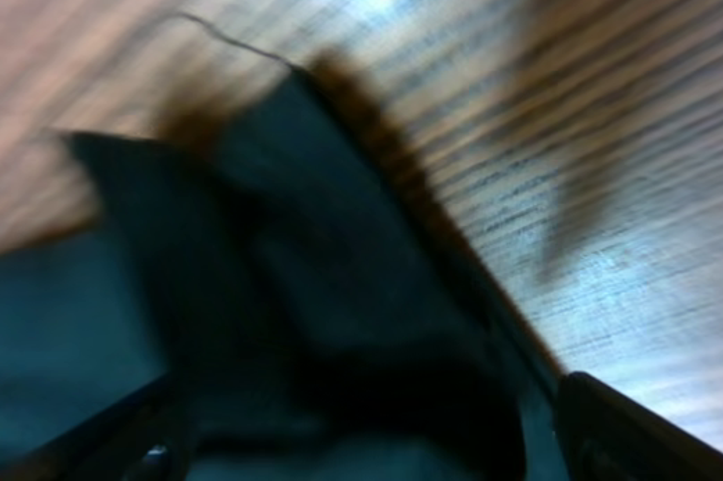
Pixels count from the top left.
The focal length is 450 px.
axial distance tip to the garment at (271, 286): 2.5 centimeters
claw alignment to the garment at (271, 286): 2.6 centimeters left / 1.1 centimeters up
